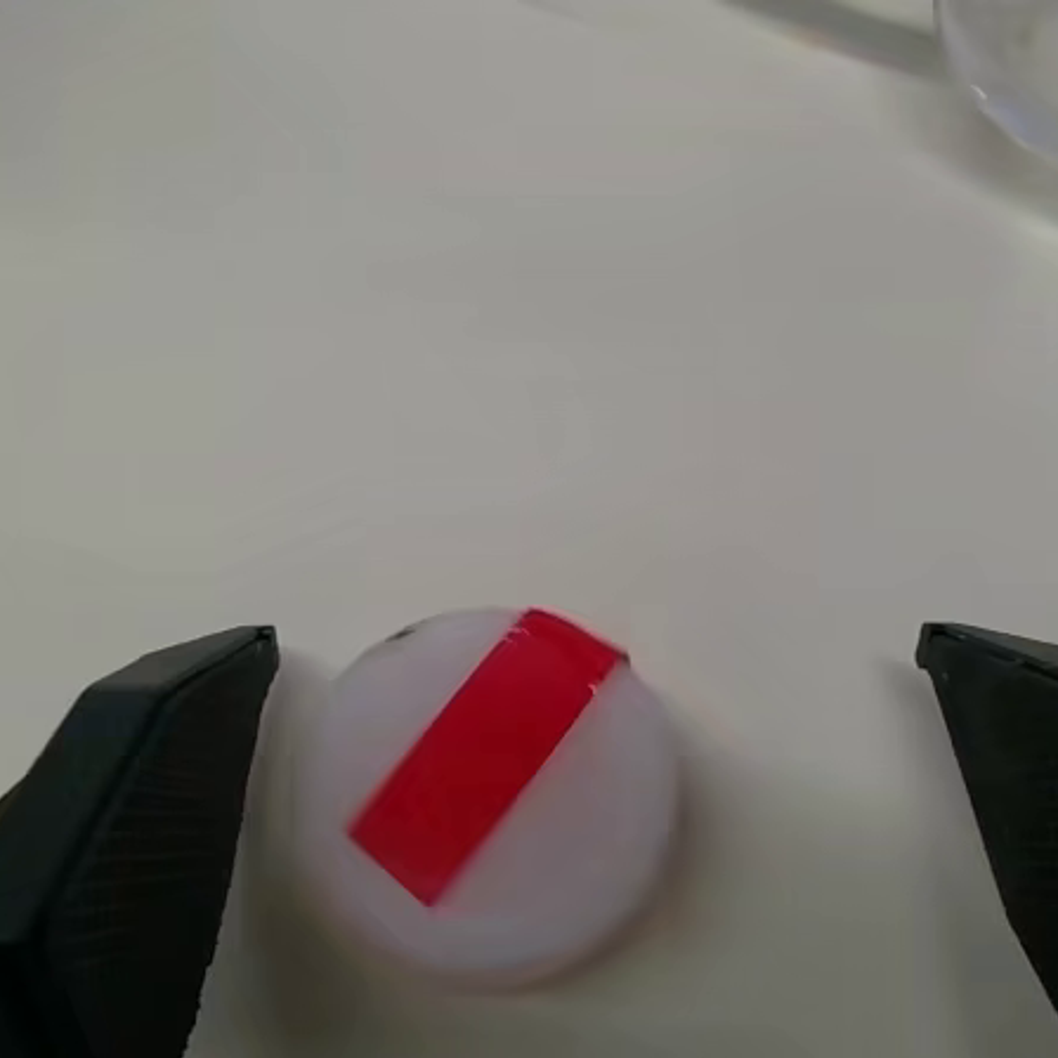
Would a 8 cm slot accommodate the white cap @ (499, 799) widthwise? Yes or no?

Yes

